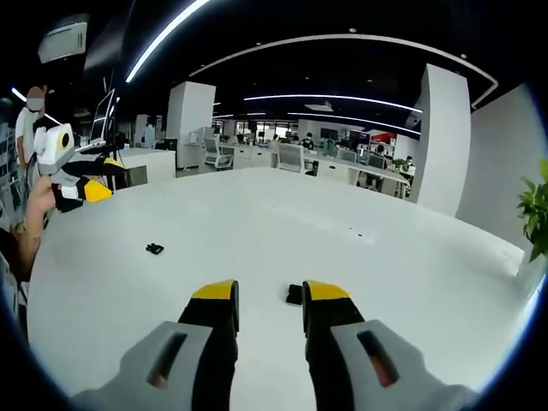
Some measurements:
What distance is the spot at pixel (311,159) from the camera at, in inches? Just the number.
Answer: 95.3
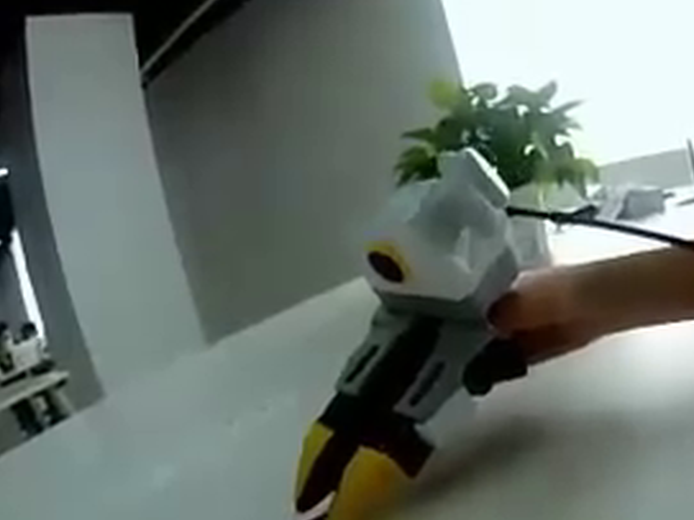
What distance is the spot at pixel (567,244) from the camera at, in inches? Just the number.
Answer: 37.4
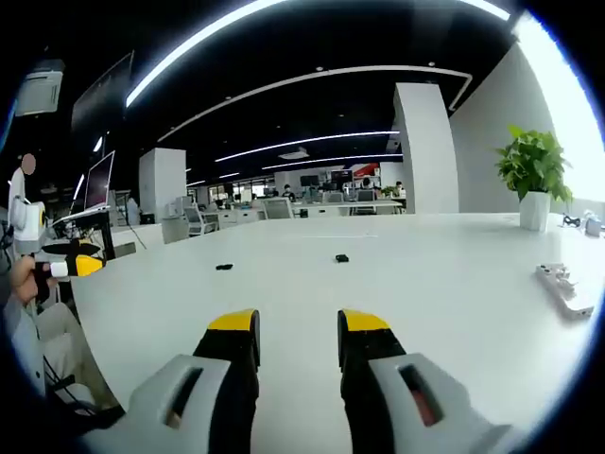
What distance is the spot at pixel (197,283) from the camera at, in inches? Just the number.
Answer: 11.3
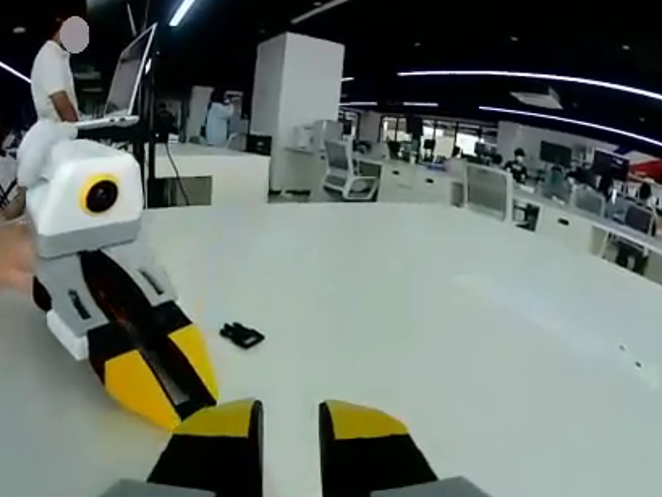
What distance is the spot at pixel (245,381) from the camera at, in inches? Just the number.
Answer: 7.7
